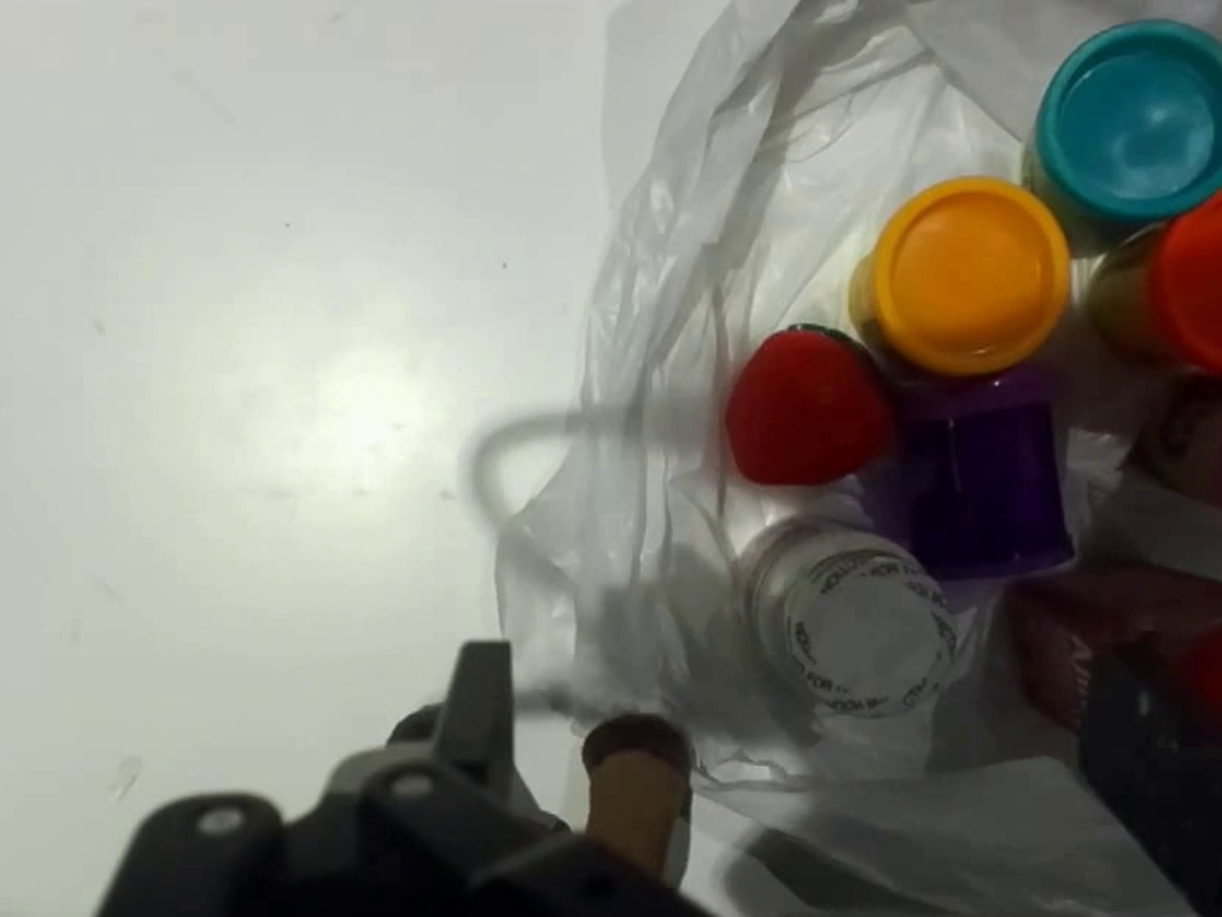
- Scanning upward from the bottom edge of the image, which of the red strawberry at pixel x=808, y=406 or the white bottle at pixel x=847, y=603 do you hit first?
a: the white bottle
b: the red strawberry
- a: the white bottle
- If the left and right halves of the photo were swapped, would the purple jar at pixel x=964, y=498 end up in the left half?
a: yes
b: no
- a: yes
